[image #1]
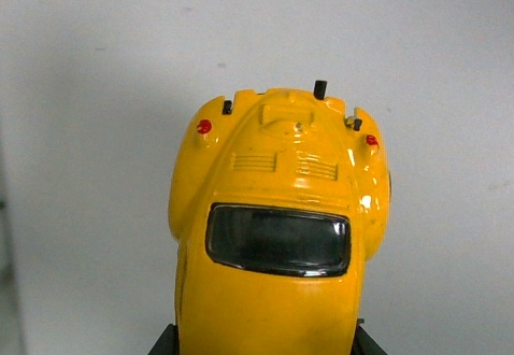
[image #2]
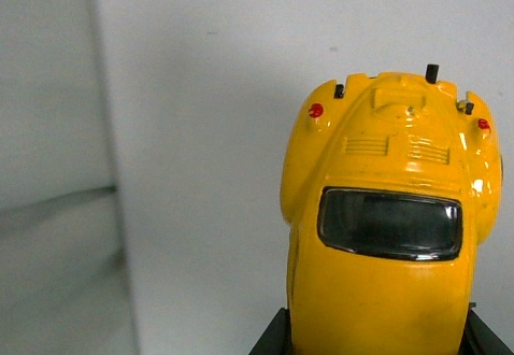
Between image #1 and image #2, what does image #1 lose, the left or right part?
left
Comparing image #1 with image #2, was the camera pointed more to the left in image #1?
no
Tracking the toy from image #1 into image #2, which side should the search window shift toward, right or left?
right
